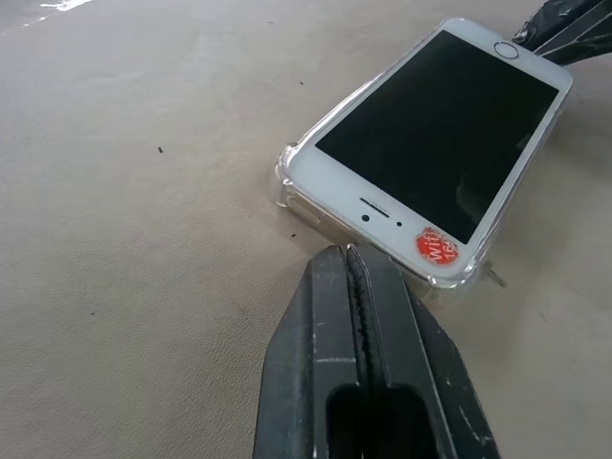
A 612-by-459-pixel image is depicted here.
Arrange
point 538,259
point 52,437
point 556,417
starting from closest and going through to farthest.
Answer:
point 52,437, point 556,417, point 538,259

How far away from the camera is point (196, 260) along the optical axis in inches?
3.94

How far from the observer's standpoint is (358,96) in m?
0.13

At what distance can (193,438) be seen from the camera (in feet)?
0.26

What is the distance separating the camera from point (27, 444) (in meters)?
0.07

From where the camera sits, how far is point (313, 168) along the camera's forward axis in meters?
0.11

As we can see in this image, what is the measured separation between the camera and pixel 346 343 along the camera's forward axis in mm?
61

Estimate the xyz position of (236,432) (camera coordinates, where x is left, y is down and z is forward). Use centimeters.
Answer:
(1.4, 4.2, 8.0)

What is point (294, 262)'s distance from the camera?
10.7 centimetres

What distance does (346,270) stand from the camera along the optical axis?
0.272ft

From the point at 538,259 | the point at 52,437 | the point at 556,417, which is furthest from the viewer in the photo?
the point at 538,259

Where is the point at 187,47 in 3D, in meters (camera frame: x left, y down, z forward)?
(0.041, -0.063, 0.138)

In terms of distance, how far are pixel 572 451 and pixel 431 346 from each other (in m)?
0.06

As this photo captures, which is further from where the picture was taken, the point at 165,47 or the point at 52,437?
the point at 165,47

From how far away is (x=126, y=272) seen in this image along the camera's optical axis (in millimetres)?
95

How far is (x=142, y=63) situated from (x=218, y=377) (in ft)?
0.34

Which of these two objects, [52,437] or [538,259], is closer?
[52,437]

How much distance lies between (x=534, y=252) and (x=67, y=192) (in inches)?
5.33

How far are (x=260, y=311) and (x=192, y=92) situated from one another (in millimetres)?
76

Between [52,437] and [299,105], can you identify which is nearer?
[52,437]

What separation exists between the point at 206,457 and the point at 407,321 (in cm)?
4.9

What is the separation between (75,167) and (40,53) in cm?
4.8

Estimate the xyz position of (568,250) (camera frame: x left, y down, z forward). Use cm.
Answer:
(-8.3, 0.7, 12.4)
